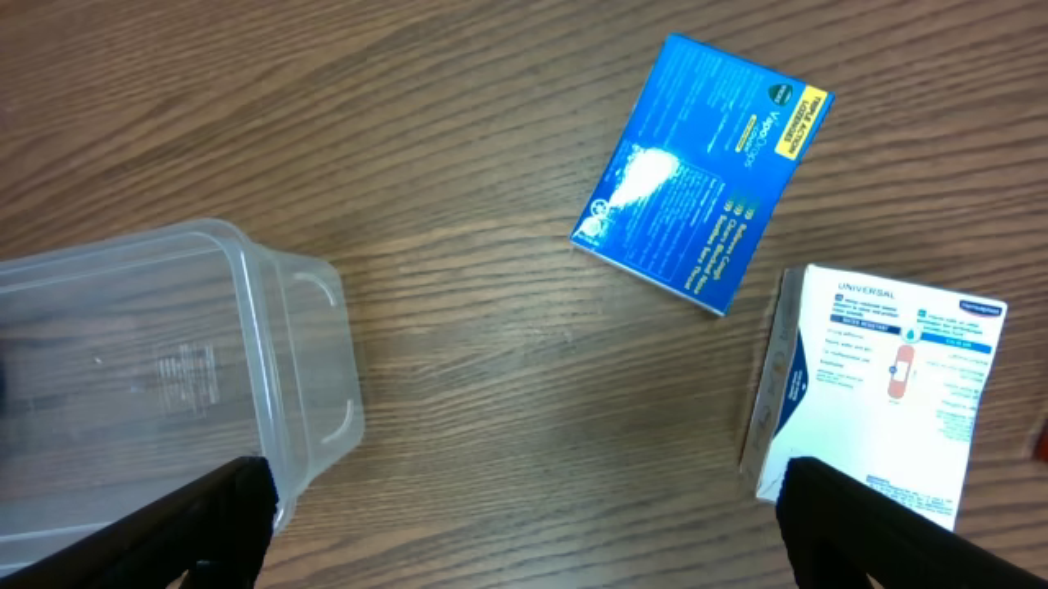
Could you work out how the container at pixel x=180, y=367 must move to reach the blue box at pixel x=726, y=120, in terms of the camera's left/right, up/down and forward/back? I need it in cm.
right: 30.5 cm; up: 12.7 cm; back: 7.9 cm
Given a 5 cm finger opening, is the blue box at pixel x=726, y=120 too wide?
yes
